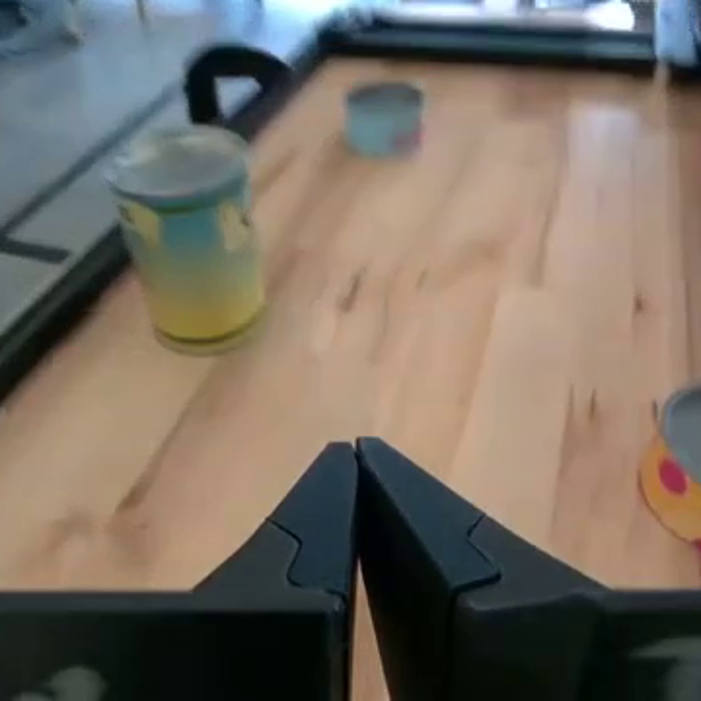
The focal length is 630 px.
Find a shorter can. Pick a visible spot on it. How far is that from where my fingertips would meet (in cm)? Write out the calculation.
Where the fingertips would meet: pixel (351, 467), depth ~ 11.0 cm
Shorter can: pixel (384, 104), depth ~ 48.8 cm
Ahead = object depth - fingertip depth = 48.8 - 11.0 = 37.8 cm
Right of the fingertips ~ 6.1 cm
Down from the fingertips ~ -21.5 cm
Distance = sqrt(ahead**2 + right**2 + down**2) = sqrt(37.8**2 + 6.1**2 + (-21.5)**2) = 43.9 cm
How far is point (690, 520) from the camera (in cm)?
23.9
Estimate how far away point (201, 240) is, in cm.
29.6
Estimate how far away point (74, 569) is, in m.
0.258
